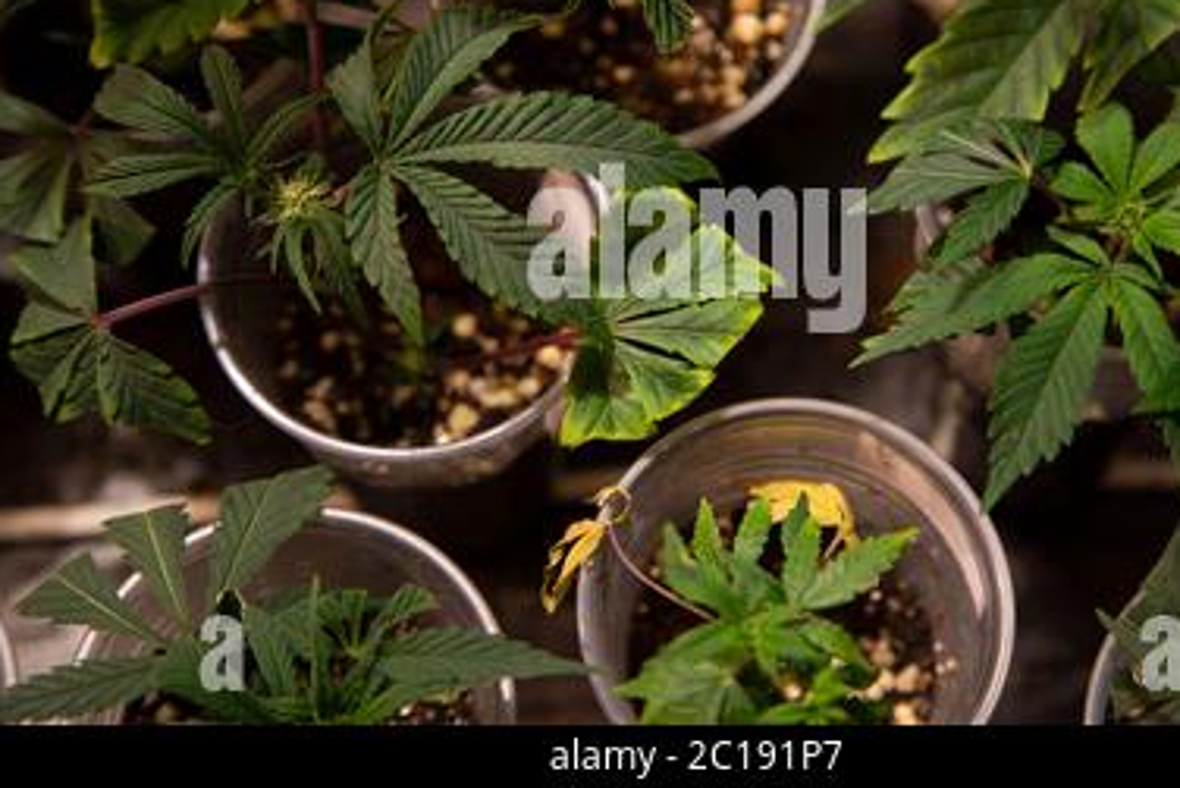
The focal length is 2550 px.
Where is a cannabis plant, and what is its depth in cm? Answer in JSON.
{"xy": [371, 218], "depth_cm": 52.7}
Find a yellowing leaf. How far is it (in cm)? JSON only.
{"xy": [579, 547], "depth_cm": 54.6}
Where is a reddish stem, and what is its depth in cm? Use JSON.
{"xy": [167, 299], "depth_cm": 56.6}
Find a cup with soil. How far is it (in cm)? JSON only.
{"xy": [337, 569], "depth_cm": 61.7}
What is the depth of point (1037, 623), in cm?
65.7
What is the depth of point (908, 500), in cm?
61.6
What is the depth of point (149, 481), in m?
0.670
